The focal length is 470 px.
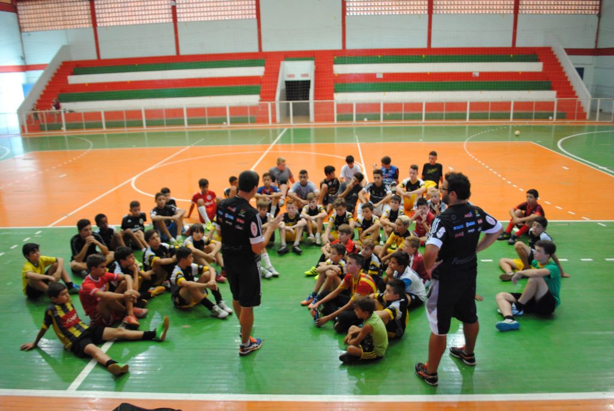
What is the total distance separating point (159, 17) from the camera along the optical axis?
38.1 m

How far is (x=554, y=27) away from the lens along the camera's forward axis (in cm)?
3597

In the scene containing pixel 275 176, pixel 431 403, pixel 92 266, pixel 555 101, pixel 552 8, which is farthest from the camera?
pixel 552 8

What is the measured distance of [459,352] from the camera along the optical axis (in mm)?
5902

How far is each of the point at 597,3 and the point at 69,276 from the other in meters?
40.9

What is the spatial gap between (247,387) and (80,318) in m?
3.26

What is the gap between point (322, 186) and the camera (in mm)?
11188

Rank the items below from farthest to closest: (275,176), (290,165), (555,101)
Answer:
(555,101)
(290,165)
(275,176)

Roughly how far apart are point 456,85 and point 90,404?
33137 millimetres

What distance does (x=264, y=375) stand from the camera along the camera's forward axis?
18.7 ft

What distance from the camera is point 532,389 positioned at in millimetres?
5312

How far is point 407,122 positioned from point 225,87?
13.6 metres

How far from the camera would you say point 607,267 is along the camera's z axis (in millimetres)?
8531

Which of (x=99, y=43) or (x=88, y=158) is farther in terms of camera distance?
(x=99, y=43)

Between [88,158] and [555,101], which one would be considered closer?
[88,158]

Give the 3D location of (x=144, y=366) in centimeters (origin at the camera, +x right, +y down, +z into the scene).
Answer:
(-206, 203, 597)

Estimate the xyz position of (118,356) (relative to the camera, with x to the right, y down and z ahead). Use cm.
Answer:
(-249, 199, 622)

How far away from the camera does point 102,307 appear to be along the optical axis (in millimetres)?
6730

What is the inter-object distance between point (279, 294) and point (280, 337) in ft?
4.63

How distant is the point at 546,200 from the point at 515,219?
3.95 meters

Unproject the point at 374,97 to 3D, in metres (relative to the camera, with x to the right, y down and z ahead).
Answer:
(4.85, -7.76, 33.94)

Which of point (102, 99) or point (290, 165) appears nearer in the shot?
point (290, 165)

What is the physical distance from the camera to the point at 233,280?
5852 mm
